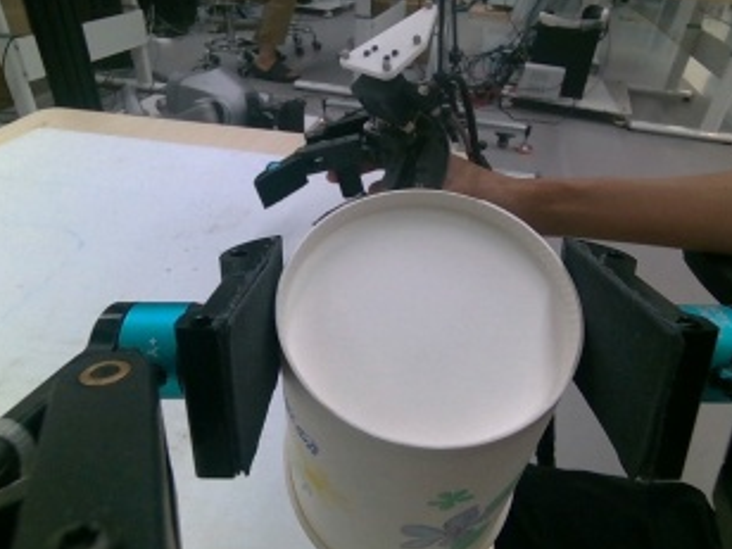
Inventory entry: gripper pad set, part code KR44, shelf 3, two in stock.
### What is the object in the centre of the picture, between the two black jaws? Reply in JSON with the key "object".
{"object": "paper cup"}

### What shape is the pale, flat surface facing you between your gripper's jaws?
It is round, like a disc.

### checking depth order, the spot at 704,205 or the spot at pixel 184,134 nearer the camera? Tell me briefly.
The spot at 704,205, it seems.

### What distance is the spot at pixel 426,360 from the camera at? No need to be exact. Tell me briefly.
The spot at pixel 426,360 sits about 8 centimetres away.

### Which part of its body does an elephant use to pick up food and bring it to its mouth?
Its trunk

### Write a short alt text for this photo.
A robot gripper holds a white paper cup with a floral print above a white table, with a person's arm in the background.

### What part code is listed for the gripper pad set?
KR44

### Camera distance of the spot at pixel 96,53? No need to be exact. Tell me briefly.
206 centimetres.

